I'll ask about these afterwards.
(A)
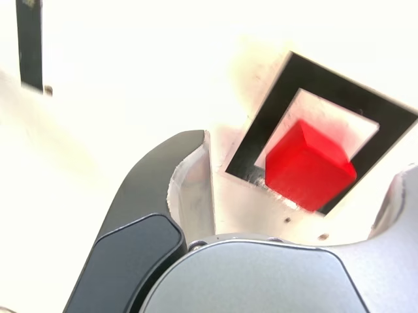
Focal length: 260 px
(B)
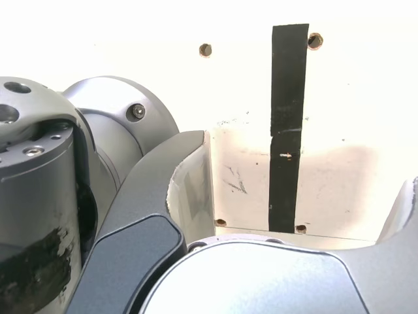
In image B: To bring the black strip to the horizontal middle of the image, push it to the left.
